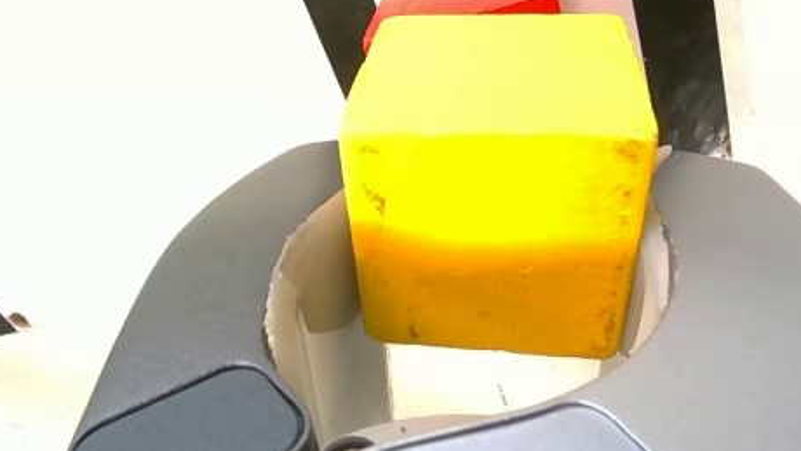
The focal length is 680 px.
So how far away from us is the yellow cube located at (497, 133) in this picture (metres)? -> The camera is 0.086 metres from the yellow cube located at (497, 133).
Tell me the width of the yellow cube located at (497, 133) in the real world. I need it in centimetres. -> Around 4.0 centimetres across.
